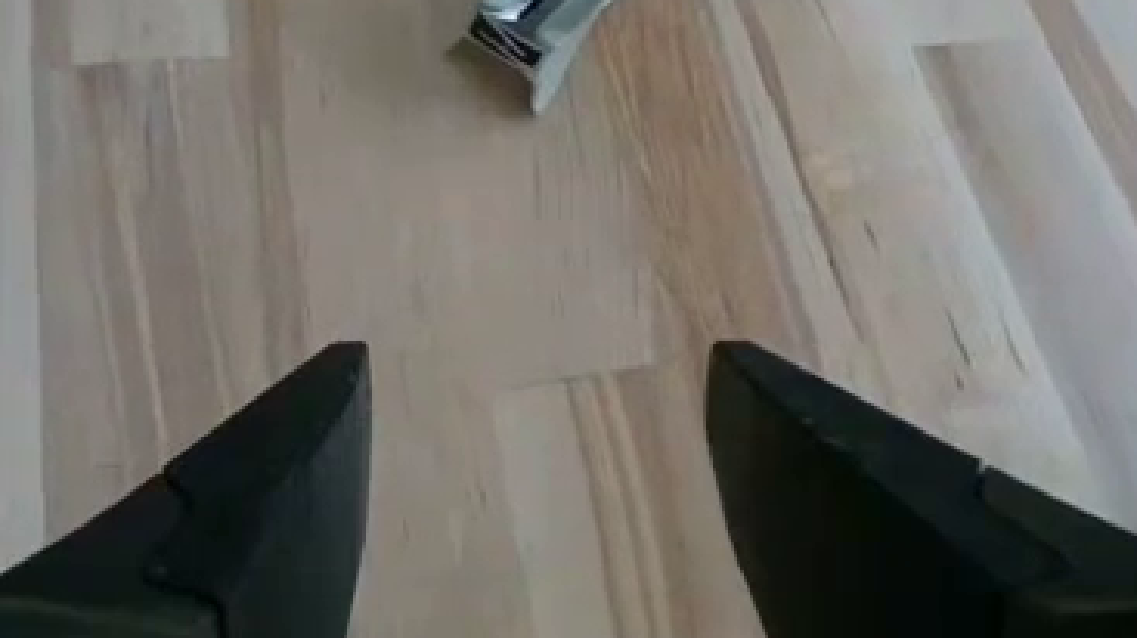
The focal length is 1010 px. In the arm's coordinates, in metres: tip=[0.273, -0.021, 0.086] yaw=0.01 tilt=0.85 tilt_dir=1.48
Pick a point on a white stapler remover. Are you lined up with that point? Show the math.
White stapler remover: at (540, 1)
Spot straight below the gripper: (453, 534)
Gap right in the image ≈ 0.016 m
Gap up in the image ≈ 0.113 m
Image right, in the arm's axes = (cos(yaw), sin(yaw)) = (cos(0.01), sin(0.01)) = (1.000, 0.010)
Image up, in the arm's axes = (-sin(yaw), cos(yaw)) = (-0.010, 1.000)
Move = gap right · image right + gap up · image up = 0.016 · (1.000, 0.010) + 0.113 · (-0.010, 1.000) = (0.015, 0.113) m
Target = tip + move = (0.273, -0.021) + (0.015, 0.113) = (0.288, 0.092) m
Length of the move = √(0.015² + 0.113²) = 0.114 m
Lined up (within 0.02 m)? 0.114 ≥ 0.02, so no
